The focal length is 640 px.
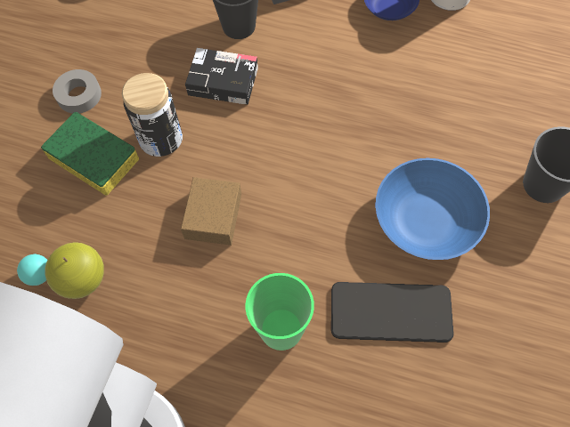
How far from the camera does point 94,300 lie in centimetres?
81.5

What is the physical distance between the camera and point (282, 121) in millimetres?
928

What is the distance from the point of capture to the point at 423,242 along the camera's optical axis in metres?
0.838

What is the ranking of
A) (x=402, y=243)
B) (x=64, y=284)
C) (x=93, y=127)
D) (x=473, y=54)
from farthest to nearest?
(x=473, y=54), (x=93, y=127), (x=402, y=243), (x=64, y=284)

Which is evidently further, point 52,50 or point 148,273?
point 52,50

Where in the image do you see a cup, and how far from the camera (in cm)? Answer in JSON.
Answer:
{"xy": [554, 161], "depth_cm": 87.0}

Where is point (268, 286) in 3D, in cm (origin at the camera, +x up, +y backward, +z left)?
(-8.5, -74.1, 1.9)

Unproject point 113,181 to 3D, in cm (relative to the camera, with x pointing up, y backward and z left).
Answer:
(4.3, -87.4, 23.3)

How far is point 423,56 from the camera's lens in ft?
3.199

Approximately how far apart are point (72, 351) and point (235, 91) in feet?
1.955

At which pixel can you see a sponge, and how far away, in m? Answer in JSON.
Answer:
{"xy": [90, 153], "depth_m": 0.873}

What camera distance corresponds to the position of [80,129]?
890 millimetres

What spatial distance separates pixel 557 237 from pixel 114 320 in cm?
58.0

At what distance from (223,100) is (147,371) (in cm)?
40.1

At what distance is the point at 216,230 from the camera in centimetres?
81.8

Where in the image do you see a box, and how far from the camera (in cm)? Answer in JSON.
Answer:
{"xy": [222, 76], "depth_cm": 92.9}

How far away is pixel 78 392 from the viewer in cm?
38.6

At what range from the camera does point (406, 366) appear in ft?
2.538

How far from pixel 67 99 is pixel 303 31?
369mm

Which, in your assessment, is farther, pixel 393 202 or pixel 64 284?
pixel 393 202
